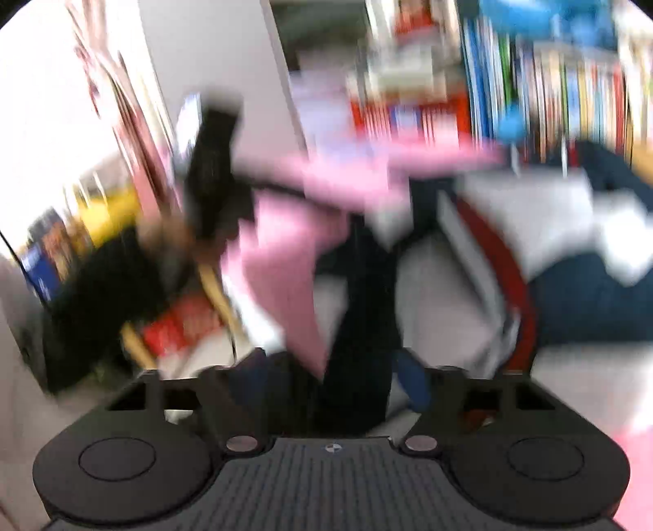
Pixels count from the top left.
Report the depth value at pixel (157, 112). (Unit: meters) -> 0.509 meters.
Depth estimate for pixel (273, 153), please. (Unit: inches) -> 28.5 inches.
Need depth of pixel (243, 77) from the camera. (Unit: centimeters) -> 59.3 centimeters.
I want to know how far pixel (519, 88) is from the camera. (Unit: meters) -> 0.449 meters.
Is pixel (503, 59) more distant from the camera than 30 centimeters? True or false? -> True.
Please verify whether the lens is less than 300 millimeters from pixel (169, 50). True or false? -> False.
